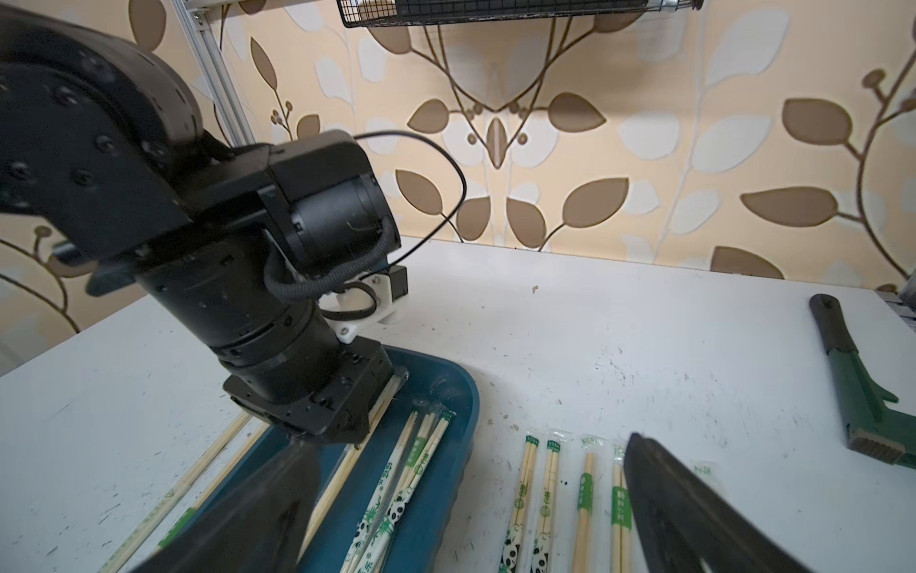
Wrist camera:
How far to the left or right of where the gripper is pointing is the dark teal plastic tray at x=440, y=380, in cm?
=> 3 cm left
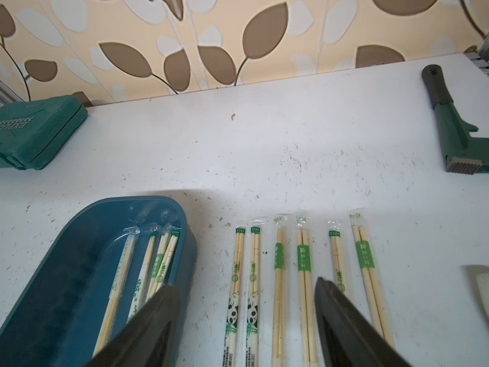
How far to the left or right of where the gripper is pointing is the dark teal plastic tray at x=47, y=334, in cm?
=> 22 cm left
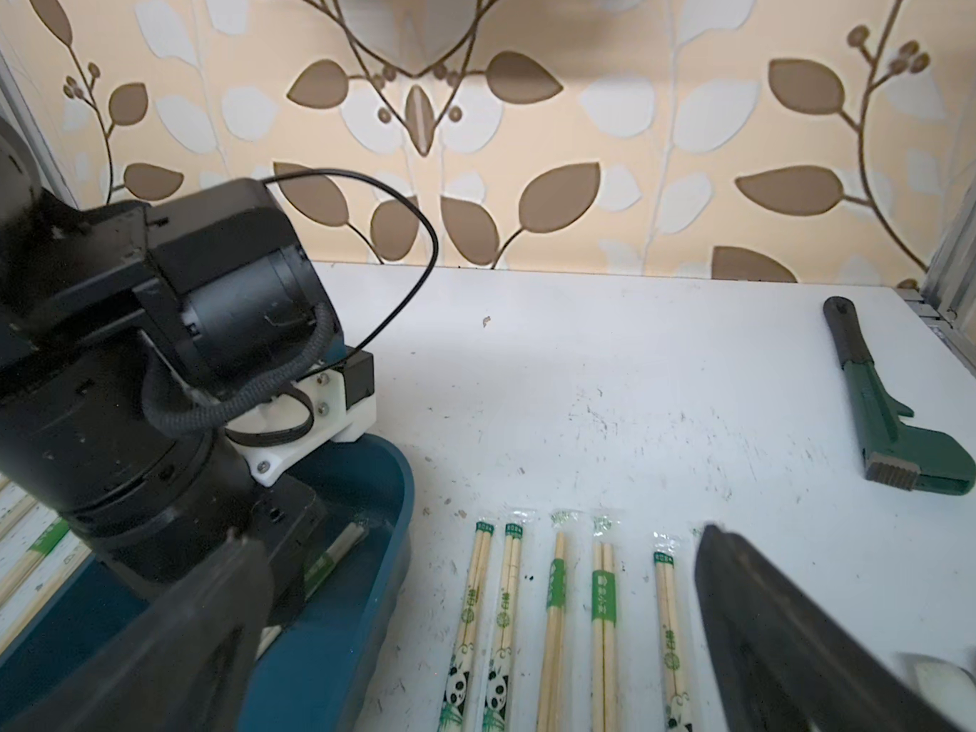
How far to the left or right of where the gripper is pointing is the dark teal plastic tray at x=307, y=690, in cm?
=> 9 cm left
